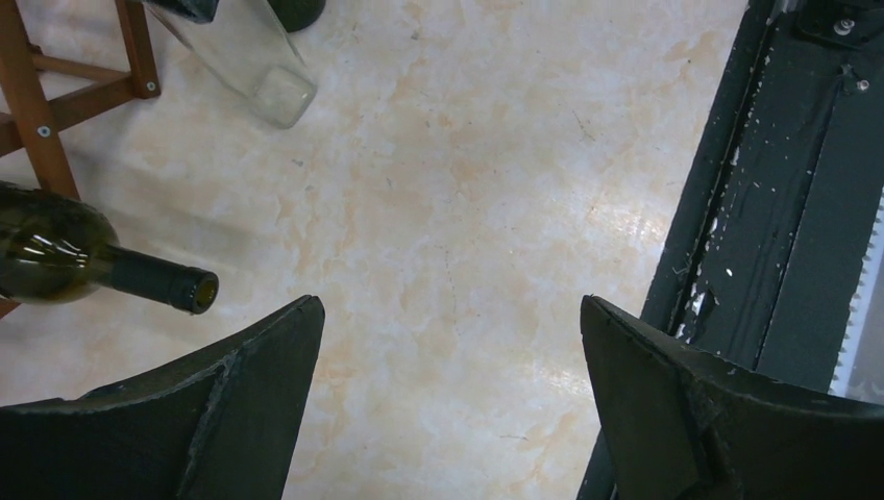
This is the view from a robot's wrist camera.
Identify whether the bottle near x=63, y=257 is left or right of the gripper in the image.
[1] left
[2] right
1
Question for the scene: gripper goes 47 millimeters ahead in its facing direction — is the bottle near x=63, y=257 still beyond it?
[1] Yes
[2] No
1
